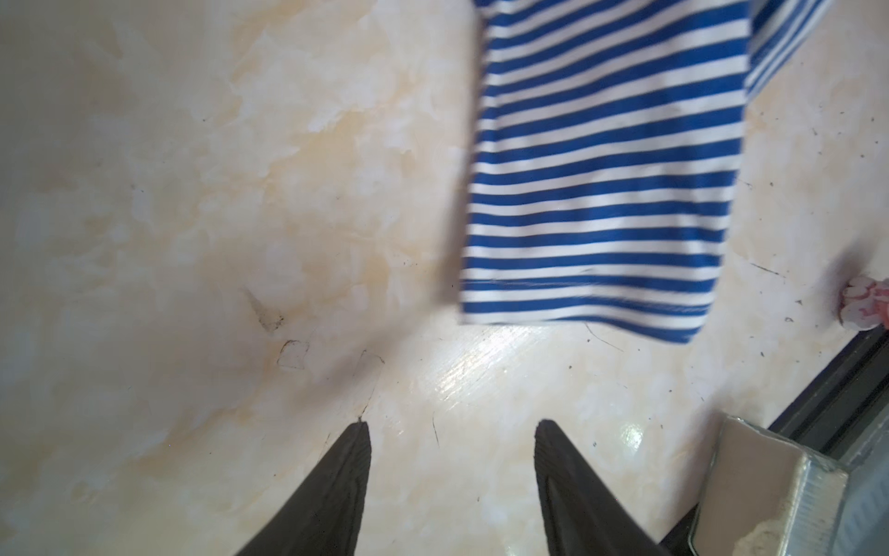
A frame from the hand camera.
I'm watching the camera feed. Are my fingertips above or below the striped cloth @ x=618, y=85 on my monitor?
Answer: Below
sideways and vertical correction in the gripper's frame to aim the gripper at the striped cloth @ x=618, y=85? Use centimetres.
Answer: Right 7.1 cm, up 9.3 cm
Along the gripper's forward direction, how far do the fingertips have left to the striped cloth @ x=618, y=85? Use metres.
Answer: 0.084 m
